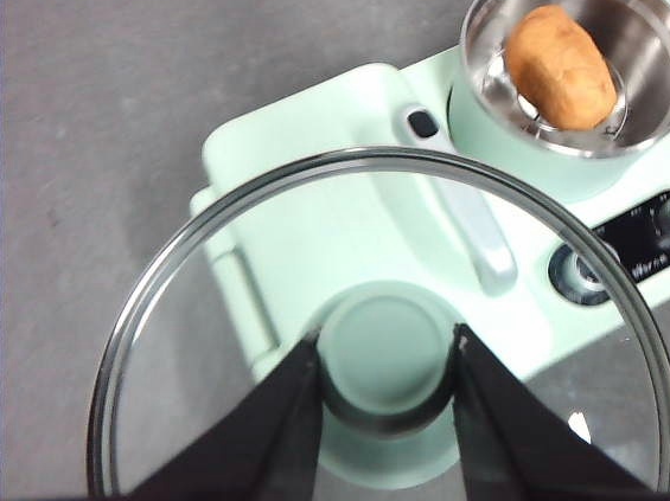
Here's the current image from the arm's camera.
Measured end to end, the potato is approximately 9.0 cm.
